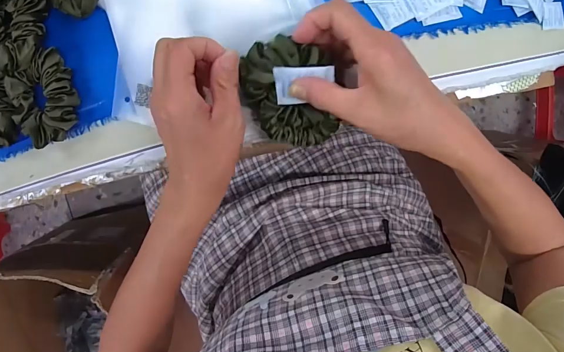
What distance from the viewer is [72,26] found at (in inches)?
11.96

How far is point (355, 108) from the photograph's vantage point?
254 millimetres

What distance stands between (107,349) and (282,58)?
0.321 m

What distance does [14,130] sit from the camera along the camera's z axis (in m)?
0.319

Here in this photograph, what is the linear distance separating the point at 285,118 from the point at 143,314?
221 millimetres

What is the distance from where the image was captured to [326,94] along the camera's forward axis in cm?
26.3

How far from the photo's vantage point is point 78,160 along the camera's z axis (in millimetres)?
343

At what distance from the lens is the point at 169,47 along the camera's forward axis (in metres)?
0.249

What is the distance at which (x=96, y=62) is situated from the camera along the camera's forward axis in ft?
1.036

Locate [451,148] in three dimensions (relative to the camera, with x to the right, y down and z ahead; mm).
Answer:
(124, -20, 244)

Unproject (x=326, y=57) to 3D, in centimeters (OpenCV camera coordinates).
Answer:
(3.7, -9.6, 28.1)

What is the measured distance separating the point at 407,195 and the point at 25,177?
477mm

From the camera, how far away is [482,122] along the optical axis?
1.083 meters

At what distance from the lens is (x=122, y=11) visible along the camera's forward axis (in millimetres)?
293

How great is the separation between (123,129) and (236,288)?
0.228 m

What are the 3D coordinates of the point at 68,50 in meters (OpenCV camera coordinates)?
(-0.219, -0.130, 0.309)
